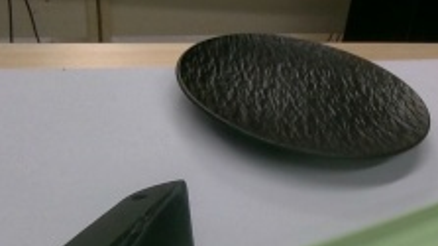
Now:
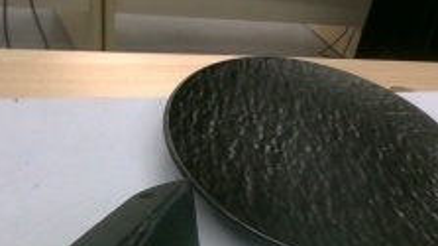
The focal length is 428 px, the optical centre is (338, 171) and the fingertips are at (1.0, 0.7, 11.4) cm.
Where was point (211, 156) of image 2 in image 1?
[214, 96]
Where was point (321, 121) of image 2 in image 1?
[298, 78]
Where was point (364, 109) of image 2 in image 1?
[334, 69]
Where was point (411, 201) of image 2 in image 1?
[372, 127]
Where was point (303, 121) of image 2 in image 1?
[284, 78]
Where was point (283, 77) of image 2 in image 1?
[266, 48]
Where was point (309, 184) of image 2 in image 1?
[290, 116]
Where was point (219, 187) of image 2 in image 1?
[221, 112]
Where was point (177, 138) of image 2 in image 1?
[188, 84]
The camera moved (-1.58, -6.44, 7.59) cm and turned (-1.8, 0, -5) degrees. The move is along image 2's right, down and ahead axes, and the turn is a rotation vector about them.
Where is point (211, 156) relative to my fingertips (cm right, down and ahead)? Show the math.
Same point in image 1: (214, 96)
Lens distortion: small
With the camera's turn undone = (214, 96) rotated by (1.8, 0, 5) degrees = (221, 71)
Disparity in y = 71 - 156 = -85 px
Pixels from centre = 71 - 171 = -100 px
Depth = (focal length * move down - pixels from centre * move ahead) / disparity = (428 * (-6.44) - (-100) * 7.59) / (-85) = (-2756.32 - (-759)) / (-85) = -1997.32 / (-85) = 23.5 cm
Right of the camera = (x - centre x) * depth / focal length = (211 - 338) * 23.5 / 428 = -7.0 cm
Down from the camera = (y - centre y) * depth / focal length = (156 - 171) * 23.5 / 428 = -0.8 cm
Offset = (right, down, depth) - fingertips = (-7.0, -0.8, 23.5) - (1.0, 0.7, 11.4) = (-8.0, -1.5, 12.1) cm
Would the fingertips close on that exact spot? no
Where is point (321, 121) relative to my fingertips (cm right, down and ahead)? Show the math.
Same point in image 1: (298, 78)
Lens distortion: small
With the camera's turn undone = (298, 78) rotated by (1.8, 0, 5) degrees = (307, 61)
Disparity in y = 61 - 121 = -60 px
Pixels from centre = 61 - 171 = -110 px
Depth = (focal length * move down - pixels from centre * move ahead) / disparity = (428 * (-6.44) - (-110) * 7.59) / (-60) = (-2756.32 - (-834.9)) / (-60) = -1921.42 / (-60) = 32.0 cm
Right of the camera = (x - centre x) * depth / focal length = (321 - 338) * 32.0 / 428 = -1.3 cm
Down from the camera = (y - centre y) * depth / focal length = (121 - 171) * 32.0 / 428 = -3.7 cm
Offset = (right, down, depth) - fingertips = (-1.3, -3.7, 32.0) - (1.0, 0.7, 11.4) = (-2.3, -4.4, 20.6) cm
Would the fingertips close on that exact spot? no
